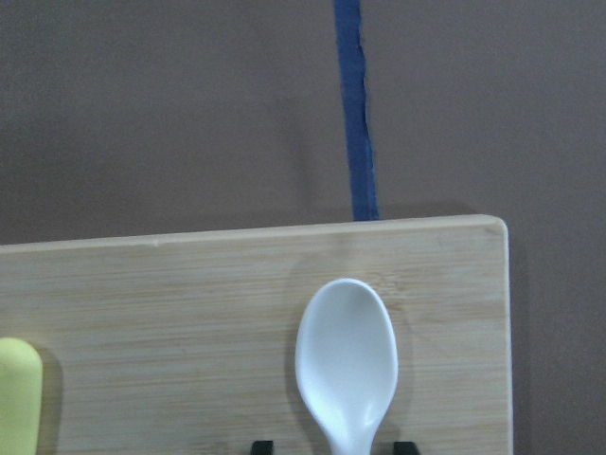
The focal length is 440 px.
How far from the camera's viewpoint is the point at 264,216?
0.540ft

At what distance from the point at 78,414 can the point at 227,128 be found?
11.4cm

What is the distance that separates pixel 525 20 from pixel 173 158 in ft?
0.452

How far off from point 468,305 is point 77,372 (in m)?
0.136

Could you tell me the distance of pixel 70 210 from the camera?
165 mm

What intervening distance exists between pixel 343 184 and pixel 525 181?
6.7 cm

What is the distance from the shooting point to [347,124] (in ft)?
0.531

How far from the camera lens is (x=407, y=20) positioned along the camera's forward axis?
0.522 feet

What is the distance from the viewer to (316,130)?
6.39 inches

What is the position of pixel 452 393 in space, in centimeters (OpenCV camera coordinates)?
(5.1, 5.6, 15.1)

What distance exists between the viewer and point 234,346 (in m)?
0.151

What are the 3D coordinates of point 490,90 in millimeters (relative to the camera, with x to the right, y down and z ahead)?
(68, -51, 161)

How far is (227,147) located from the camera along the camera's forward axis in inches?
6.41

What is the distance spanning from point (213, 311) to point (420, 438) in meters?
0.084

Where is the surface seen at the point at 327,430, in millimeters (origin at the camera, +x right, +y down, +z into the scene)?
(8, 65, 142)

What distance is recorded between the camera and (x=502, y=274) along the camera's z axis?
148mm

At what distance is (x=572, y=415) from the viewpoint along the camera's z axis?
6.65 inches
